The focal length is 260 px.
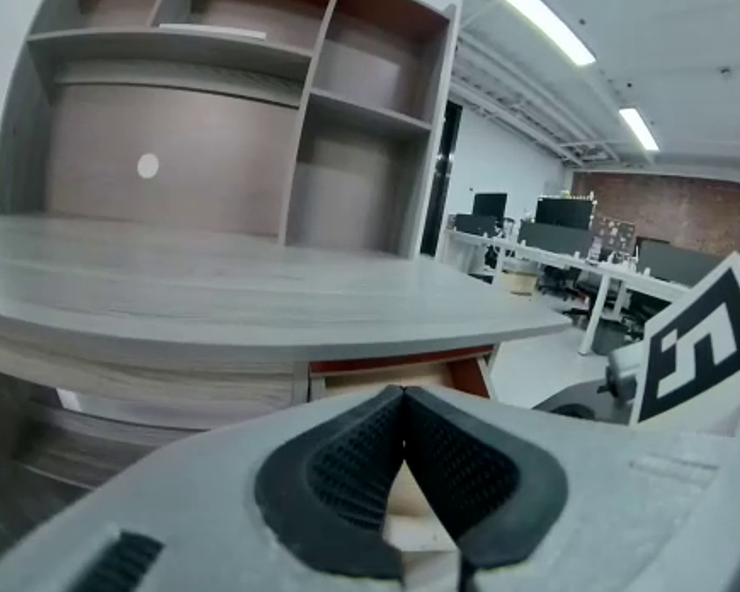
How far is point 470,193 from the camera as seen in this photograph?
11.764ft

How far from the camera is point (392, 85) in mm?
488

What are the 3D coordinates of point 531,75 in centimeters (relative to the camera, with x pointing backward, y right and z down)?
(-199.1, 185.1, -257.0)

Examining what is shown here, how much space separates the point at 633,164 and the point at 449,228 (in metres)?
3.851

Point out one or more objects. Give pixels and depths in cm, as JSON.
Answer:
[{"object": "shelves", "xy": [233, 85], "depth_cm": 39.1}]

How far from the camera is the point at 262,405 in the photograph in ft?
0.690

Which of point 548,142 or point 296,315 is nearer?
point 296,315

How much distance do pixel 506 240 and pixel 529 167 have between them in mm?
2392

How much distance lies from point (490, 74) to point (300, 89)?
3.388 m

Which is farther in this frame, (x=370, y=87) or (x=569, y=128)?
(x=569, y=128)

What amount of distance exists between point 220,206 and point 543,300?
13.771 feet

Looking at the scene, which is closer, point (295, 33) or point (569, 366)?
point (295, 33)

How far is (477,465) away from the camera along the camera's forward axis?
0.214 feet

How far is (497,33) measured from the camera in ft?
5.113

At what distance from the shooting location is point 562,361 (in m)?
1.664

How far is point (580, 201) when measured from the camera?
68.45 inches

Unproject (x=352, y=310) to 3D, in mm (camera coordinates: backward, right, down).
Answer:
(-213, -14, 12)

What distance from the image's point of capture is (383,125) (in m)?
0.458
